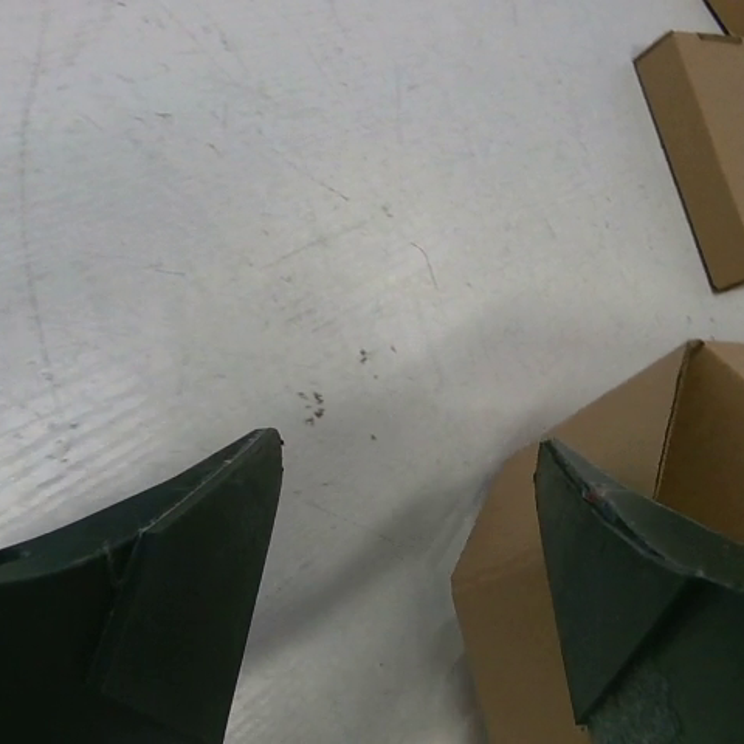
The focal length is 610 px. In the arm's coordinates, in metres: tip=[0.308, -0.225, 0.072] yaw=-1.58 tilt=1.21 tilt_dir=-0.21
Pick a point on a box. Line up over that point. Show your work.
Box: at (730, 138)
Going straight down, the gripper lands at: (327, 473)
Offset right in the picture ≈ 0.189 m
Offset up in the picture ≈ 0.176 m
Picture right, in the arm's axes = (cos(yaw), sin(yaw)) = (cos(-1.58), sin(-1.58)) = (-0.009, -1.000)
Picture up, in the arm's axes = (-sin(yaw), cos(yaw)) = (1.000, -0.009)
Move = offset right × picture right + offset up × picture up = 0.189 × (-0.009, -1.000) + 0.176 × (1.000, -0.009) = (0.174, -0.191) m
Goal = tip + move = (0.308, -0.225) + (0.174, -0.191) = (0.482, -0.416) m
Length of the move = √(0.174² + (-0.191)²) = 0.258 m
Lined up already (within 0.02 m)? 0.258 ≥ 0.02, so no
